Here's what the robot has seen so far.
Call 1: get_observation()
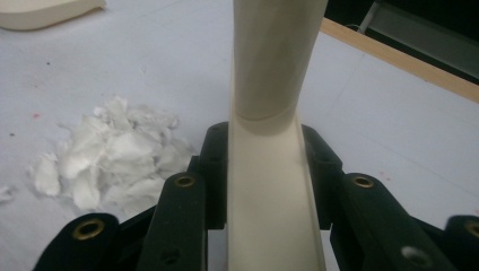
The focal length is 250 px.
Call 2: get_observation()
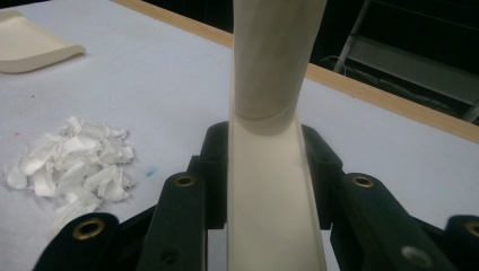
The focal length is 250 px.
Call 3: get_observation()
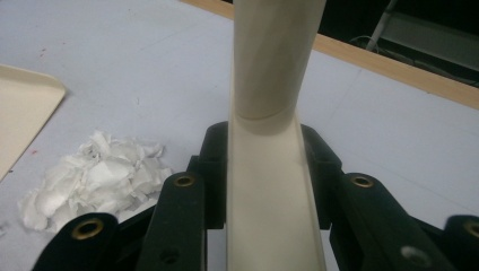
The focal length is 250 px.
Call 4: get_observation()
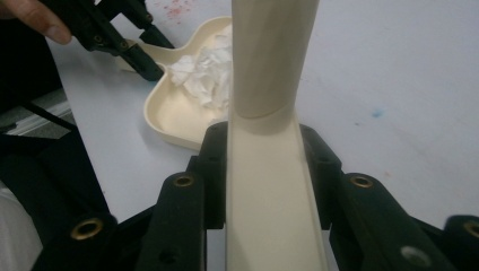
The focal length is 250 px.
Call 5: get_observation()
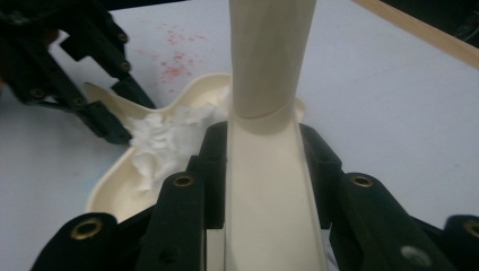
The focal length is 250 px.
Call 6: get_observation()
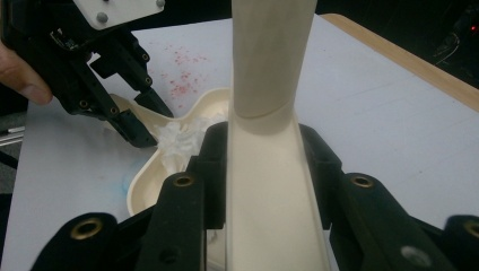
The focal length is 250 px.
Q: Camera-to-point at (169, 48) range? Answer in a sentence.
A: Its depth is about 0.374 m.
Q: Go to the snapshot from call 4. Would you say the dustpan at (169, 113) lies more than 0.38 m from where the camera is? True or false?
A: False
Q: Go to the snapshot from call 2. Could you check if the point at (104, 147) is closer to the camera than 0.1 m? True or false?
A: False
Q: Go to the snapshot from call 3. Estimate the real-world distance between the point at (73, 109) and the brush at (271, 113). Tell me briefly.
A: About 0.218 m apart.
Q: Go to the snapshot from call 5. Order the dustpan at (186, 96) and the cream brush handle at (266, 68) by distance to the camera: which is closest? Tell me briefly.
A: Looks like the cream brush handle.
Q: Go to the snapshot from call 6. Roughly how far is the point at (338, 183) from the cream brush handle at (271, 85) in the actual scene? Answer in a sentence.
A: It comes to 0.039 m.
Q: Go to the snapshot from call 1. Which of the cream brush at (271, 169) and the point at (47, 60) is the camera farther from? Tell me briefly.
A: The point at (47, 60), I'd say.
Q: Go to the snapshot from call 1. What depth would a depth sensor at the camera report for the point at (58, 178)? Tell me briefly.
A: 0.154 m or so.
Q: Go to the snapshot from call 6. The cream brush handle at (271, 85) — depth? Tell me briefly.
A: 0.085 m.
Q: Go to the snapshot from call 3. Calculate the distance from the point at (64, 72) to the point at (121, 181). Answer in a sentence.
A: The distance is about 0.184 m.
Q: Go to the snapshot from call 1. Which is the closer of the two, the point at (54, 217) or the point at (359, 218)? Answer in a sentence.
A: Pretty sure it's the point at (359, 218).
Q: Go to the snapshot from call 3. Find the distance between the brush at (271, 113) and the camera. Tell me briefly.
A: Around 0.094 m.
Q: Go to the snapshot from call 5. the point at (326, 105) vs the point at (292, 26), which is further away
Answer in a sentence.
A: The point at (326, 105) is further.
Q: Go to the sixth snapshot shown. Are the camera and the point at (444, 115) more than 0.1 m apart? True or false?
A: True
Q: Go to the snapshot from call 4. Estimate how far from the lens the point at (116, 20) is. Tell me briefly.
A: Depth: 0.341 m.
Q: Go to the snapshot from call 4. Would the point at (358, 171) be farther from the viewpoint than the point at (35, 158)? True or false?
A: False
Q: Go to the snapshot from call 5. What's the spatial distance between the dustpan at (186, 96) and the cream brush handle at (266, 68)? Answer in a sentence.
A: That's roughly 0.149 m.
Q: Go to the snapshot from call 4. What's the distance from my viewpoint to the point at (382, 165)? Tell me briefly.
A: Roughly 0.187 m.
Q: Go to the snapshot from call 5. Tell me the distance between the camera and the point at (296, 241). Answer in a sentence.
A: The point at (296, 241) sits about 0.067 m away.
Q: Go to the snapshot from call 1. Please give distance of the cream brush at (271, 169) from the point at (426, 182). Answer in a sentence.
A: I get 0.189 m.
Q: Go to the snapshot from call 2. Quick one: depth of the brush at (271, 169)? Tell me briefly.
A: Around 0.083 m.
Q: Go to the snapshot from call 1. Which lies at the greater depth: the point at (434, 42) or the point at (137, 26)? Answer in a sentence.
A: That would be the point at (434, 42).
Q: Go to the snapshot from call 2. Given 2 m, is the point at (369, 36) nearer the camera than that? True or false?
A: True
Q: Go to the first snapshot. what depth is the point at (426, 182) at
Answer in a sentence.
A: I'd say 0.202 m.
